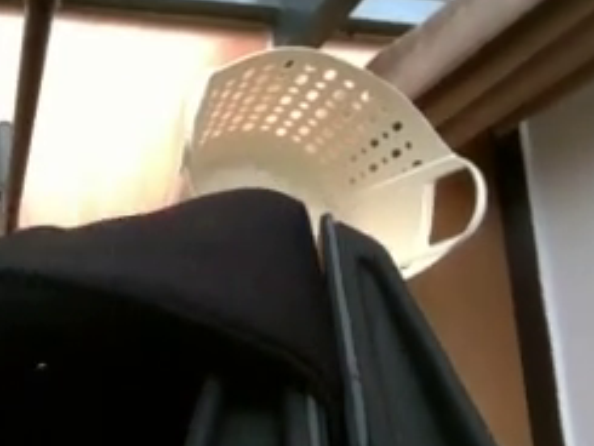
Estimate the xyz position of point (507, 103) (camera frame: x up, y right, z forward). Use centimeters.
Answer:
(20.1, 35.7, 137.8)

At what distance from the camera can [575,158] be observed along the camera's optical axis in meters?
1.438

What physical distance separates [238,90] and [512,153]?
0.628 m

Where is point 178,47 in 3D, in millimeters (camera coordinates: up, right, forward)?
(321, -221, 1468)

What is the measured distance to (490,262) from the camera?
156.4 centimetres

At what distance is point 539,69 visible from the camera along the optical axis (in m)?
1.285

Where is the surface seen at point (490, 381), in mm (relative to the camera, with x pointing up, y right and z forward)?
(-306, 368, 1499)

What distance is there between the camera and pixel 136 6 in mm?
1445

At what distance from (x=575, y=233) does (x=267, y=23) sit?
2.275ft

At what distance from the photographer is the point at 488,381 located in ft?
4.909

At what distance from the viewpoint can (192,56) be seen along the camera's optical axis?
147.1 cm

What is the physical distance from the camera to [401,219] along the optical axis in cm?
125.2

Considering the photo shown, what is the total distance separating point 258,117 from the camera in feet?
4.372

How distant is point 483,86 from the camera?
4.341ft

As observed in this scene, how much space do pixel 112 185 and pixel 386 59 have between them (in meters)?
0.543

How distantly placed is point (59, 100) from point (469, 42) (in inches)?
26.83
